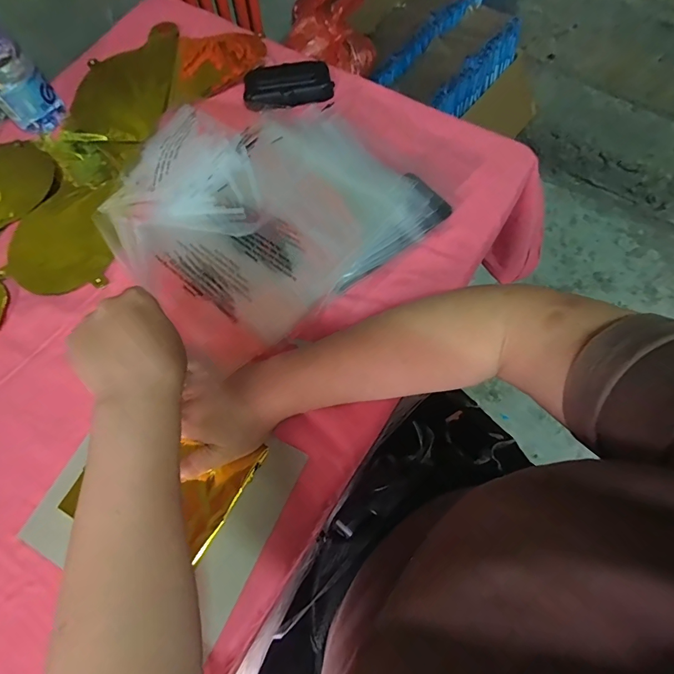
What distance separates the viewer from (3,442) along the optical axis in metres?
0.365

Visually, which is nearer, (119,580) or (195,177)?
(119,580)

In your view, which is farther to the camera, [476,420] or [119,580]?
[476,420]

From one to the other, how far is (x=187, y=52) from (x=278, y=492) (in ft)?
1.789

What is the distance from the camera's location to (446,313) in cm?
30.1

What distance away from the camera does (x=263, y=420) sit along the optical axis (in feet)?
1.046

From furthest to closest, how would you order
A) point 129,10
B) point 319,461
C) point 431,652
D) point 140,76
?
1. point 129,10
2. point 140,76
3. point 319,461
4. point 431,652

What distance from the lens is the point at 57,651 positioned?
204 millimetres

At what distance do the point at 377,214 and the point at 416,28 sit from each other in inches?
36.43

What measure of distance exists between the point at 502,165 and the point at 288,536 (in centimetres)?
42.4

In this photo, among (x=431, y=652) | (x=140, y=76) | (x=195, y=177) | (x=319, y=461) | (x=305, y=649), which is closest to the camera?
(x=431, y=652)

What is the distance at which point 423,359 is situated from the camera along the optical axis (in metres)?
0.313

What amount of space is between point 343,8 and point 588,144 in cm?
91.0

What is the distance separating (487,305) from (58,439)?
39.7 centimetres

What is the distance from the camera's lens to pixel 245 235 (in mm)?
420

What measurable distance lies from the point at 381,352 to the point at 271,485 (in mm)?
138

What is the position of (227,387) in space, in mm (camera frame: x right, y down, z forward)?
(-90, 41, 326)

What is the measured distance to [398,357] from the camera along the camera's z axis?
0.315 metres

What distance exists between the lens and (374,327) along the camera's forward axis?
0.322 metres

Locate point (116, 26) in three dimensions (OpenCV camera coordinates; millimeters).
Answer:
(-308, -435, 555)

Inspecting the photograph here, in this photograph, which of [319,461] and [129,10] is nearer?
[319,461]

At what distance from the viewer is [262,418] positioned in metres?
0.319

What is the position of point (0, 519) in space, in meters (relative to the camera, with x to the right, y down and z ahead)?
(-0.290, 0.158, 0.341)
